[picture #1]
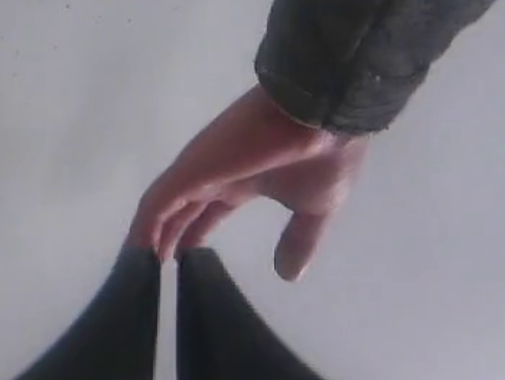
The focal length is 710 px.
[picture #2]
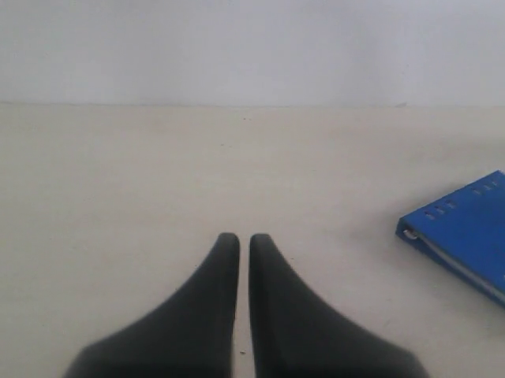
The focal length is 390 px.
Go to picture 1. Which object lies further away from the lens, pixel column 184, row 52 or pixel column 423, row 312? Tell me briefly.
Pixel column 423, row 312.
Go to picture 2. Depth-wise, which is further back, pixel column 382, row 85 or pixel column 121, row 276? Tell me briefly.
Pixel column 382, row 85 is farther.
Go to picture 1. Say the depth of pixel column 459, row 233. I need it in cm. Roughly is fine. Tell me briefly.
It's roughly 71 cm from the lens.
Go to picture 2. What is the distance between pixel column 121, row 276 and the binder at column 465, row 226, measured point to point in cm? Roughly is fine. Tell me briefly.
About 34 cm apart.
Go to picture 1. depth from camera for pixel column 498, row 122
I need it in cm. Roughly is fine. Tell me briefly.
It's about 65 cm away.
